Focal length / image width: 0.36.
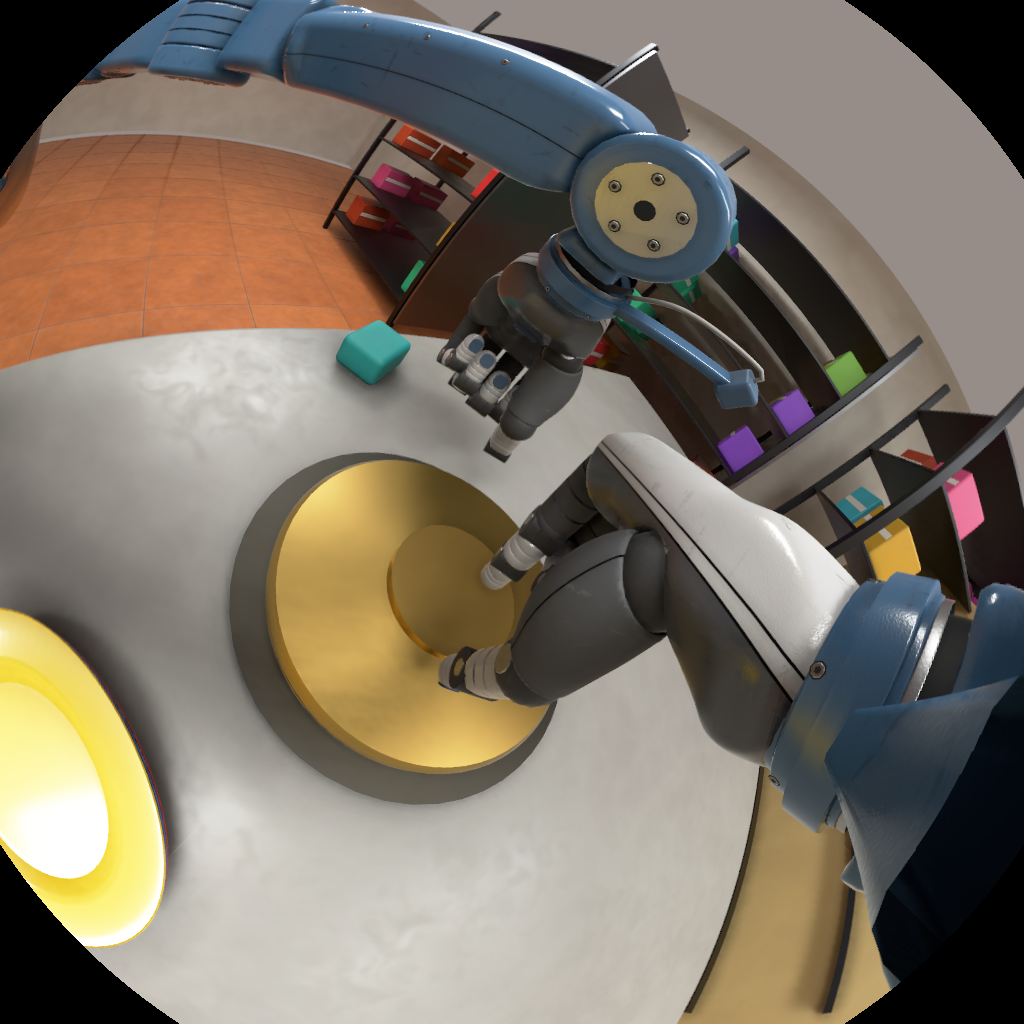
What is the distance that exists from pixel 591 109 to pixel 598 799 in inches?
20.11

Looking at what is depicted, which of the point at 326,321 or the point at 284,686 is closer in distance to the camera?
the point at 284,686

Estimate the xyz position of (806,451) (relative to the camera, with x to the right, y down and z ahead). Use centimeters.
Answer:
(228.9, -47.0, 219.3)

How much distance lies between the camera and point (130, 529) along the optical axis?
152 millimetres

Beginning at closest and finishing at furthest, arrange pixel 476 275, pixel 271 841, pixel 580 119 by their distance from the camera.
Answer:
pixel 580 119 < pixel 271 841 < pixel 476 275

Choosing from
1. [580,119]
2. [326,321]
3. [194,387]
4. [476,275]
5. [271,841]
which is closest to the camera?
[580,119]

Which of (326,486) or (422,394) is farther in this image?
(422,394)

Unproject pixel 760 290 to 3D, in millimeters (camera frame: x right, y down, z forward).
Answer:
(1324, -1180, 1394)

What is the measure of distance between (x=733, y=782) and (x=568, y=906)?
46.1 centimetres

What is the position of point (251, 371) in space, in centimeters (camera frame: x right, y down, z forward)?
(-25.4, -13.7, 27.8)

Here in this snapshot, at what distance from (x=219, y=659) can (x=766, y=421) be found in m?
2.817

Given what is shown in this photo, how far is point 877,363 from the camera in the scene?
3.948 ft

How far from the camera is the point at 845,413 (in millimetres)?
1922

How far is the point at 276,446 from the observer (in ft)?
0.877

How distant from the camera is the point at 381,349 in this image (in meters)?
0.363

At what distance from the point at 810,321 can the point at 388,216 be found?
343.5 centimetres

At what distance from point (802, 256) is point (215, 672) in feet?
8.476

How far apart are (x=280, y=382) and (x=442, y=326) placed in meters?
2.406

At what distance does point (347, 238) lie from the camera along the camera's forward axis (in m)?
2.404

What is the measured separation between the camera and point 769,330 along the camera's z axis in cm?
179.7

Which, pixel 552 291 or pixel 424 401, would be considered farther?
pixel 424 401

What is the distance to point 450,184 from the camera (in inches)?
60.58

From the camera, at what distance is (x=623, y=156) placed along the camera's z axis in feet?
0.327
